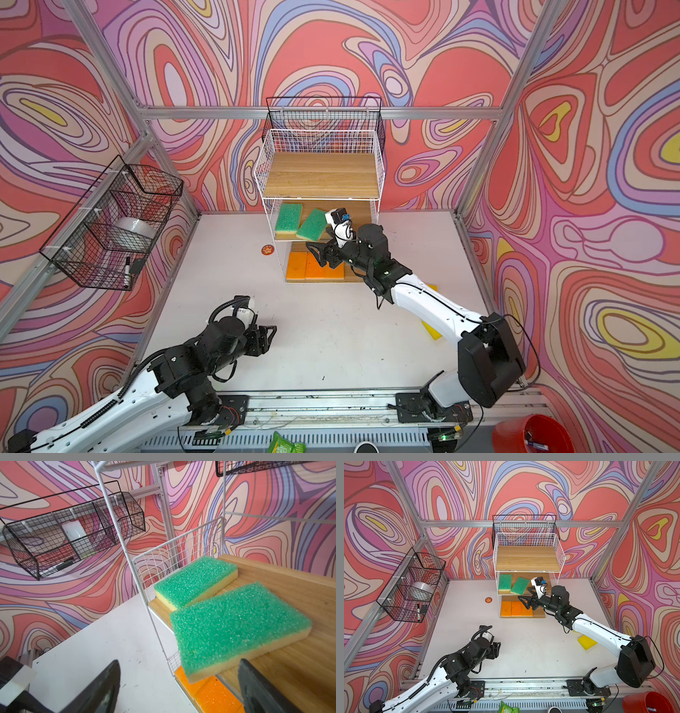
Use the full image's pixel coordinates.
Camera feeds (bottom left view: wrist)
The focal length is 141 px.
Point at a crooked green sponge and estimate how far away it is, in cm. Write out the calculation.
Position in the image: (234, 627)
Edge pixels: (178, 649), (290, 605)
Size in the image = sqrt((290 - 178)**2 + (649 - 605)**2) = 120 px
Physical size ~ 11.6 cm
Depth = focal length * physical size / size in the image = 141 * 11.6 / 120 = 13.6 cm
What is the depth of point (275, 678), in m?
0.111
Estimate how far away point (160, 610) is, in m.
0.203
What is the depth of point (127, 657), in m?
0.439
